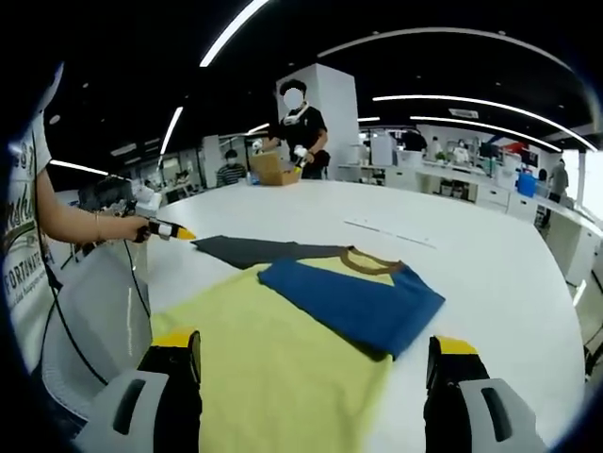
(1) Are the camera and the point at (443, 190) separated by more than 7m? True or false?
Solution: False
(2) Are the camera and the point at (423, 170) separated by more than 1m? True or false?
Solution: True
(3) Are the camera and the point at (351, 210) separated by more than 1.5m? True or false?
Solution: False
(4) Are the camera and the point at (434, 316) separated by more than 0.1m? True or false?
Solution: True
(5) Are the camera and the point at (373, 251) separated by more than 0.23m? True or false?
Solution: True
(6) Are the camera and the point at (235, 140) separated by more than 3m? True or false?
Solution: True
